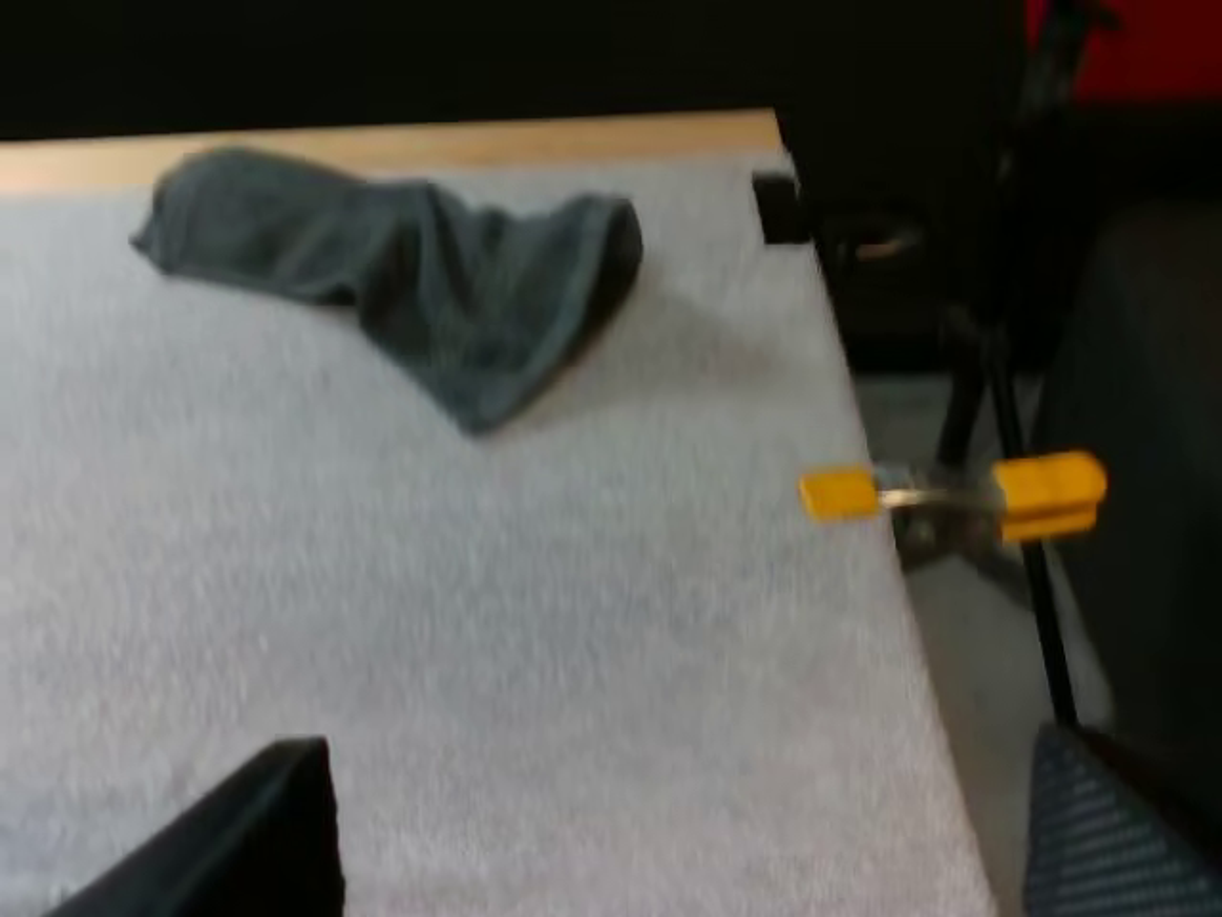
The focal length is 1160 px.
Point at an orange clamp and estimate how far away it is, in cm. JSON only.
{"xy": [955, 490], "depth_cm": 54.3}
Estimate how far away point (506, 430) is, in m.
0.55
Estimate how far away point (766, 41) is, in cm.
114.7
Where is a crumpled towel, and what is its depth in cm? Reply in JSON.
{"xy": [422, 258], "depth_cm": 59.1}
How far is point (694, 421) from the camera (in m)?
0.56
